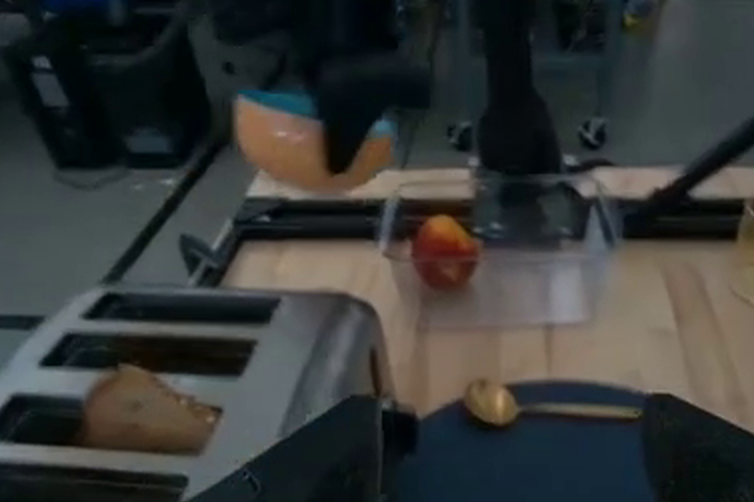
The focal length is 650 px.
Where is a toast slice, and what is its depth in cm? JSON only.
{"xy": [145, 419], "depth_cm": 37.2}
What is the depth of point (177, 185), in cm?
274.4
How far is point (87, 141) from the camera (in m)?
2.82
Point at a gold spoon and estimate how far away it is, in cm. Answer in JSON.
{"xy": [491, 403], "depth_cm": 59.0}
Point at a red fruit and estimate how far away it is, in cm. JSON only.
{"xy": [447, 249], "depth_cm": 71.3}
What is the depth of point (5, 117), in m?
3.35
